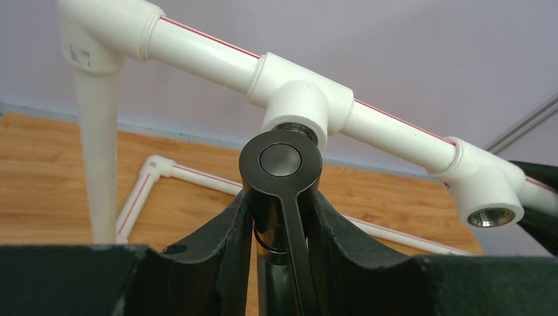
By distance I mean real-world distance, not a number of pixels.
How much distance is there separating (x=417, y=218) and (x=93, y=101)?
0.772 metres

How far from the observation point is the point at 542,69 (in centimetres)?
63.7

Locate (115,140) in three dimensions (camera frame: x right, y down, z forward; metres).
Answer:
(-0.137, -0.017, 0.230)

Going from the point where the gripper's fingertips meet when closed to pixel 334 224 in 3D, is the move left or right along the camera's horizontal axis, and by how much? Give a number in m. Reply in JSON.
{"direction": "right", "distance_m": 0.019}

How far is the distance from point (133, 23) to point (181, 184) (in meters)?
0.428

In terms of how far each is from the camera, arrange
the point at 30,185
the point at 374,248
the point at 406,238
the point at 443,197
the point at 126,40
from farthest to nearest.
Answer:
the point at 443,197
the point at 406,238
the point at 30,185
the point at 126,40
the point at 374,248

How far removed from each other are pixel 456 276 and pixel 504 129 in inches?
38.16

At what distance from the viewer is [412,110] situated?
2.246 feet

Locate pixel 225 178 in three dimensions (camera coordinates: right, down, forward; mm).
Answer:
(-123, 36, 594)

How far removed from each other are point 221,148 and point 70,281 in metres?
0.622

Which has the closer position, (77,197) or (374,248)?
(374,248)

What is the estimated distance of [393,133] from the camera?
187 mm

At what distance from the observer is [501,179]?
0.625 feet

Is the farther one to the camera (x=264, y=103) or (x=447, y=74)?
(x=447, y=74)

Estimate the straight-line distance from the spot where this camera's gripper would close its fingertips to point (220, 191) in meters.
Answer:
0.440

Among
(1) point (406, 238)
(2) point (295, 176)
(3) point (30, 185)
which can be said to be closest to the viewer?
(2) point (295, 176)

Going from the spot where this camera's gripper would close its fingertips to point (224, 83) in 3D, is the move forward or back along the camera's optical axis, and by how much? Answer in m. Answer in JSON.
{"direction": "forward", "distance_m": 0.020}

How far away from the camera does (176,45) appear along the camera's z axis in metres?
0.155

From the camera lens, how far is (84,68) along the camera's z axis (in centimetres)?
16.8

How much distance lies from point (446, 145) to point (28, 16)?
0.578 metres

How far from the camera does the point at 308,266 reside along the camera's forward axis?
0.088 metres

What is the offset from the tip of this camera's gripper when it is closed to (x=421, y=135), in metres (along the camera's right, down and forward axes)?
(0.095, -0.034, 0.043)

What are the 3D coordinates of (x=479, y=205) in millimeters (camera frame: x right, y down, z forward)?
(129, 30, 185)

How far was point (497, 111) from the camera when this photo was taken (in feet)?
2.389

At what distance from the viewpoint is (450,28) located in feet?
1.736

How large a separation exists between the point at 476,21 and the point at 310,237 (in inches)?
24.28

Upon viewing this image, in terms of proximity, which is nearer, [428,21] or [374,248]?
[374,248]
